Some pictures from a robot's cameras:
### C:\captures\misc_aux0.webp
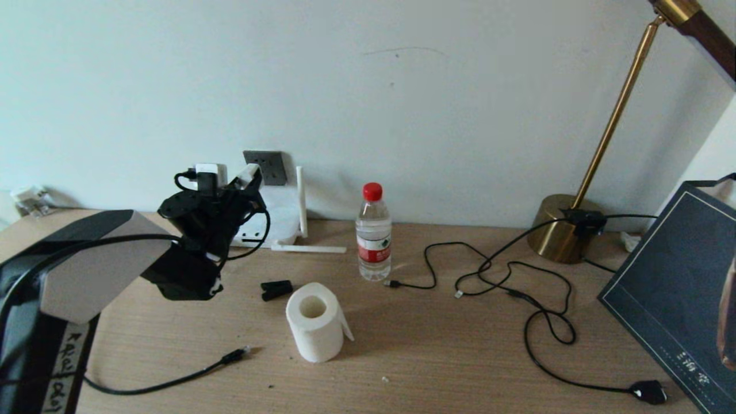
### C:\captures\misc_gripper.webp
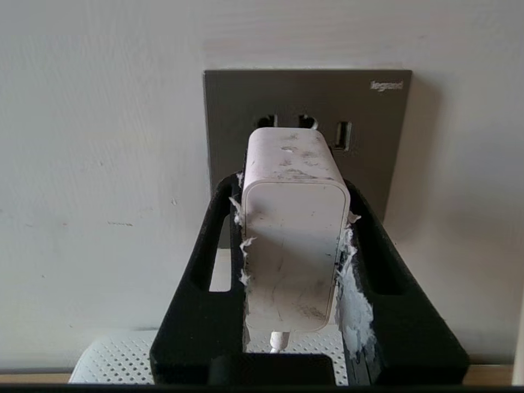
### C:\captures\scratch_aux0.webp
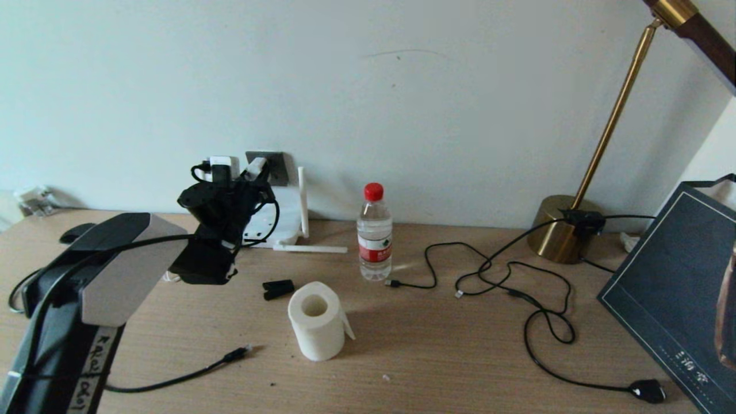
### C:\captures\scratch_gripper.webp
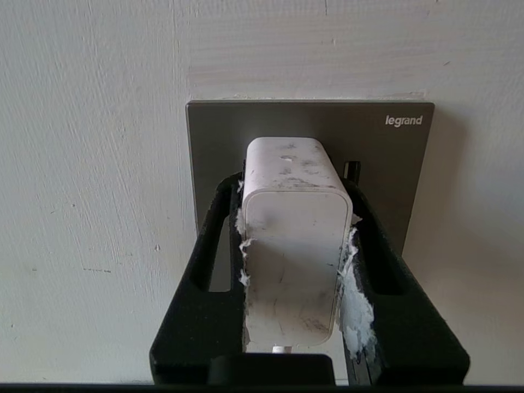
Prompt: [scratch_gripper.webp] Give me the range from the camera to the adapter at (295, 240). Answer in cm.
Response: It's 9.8 cm away.

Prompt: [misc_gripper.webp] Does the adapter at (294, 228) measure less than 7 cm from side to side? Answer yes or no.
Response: yes

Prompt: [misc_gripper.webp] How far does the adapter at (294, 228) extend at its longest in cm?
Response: 7.0 cm, roughly.

